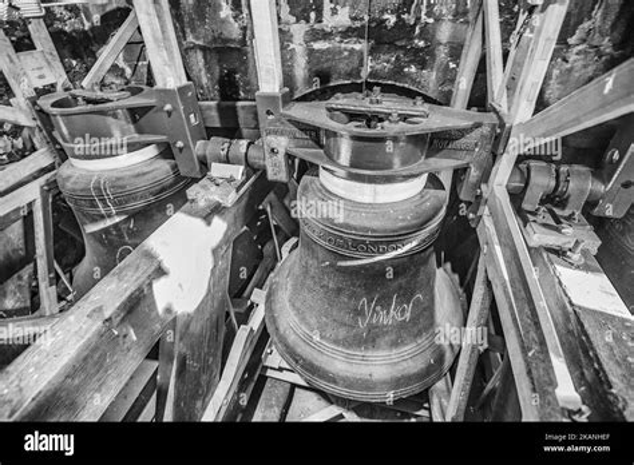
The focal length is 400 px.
camera range to the large bronze bell seen at 365,258	1.28 m
camera range to the spot at 363,190	1.26 m
camera range to the spot at 452,23	1.72 m
camera range to the spot at 558,254	1.37 m
